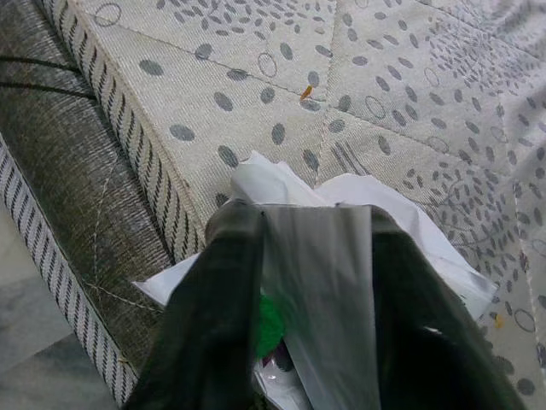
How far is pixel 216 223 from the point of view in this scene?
0.09m

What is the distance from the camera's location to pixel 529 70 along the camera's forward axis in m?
0.19

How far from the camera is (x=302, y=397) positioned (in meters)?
0.09

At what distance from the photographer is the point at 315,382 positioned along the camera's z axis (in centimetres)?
8.6

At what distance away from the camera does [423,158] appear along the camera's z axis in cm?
14.0

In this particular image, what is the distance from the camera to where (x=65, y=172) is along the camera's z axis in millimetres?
108

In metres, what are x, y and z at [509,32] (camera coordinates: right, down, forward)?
(0.134, -0.098, 0.198)

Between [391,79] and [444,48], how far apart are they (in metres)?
0.05

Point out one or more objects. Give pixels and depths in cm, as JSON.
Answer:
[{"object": "crumpled wrapper", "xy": [358, 213], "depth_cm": 6.5}]

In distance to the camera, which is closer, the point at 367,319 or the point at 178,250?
the point at 367,319

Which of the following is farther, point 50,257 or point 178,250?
point 50,257

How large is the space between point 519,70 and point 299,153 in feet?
0.49

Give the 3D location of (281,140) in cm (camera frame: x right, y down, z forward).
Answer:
(0.3, -2.2, 12.0)

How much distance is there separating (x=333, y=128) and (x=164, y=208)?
68 mm

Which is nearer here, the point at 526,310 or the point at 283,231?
the point at 283,231

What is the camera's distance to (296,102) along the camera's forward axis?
128 millimetres

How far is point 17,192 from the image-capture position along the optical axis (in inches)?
4.97

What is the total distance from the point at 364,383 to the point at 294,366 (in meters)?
0.03
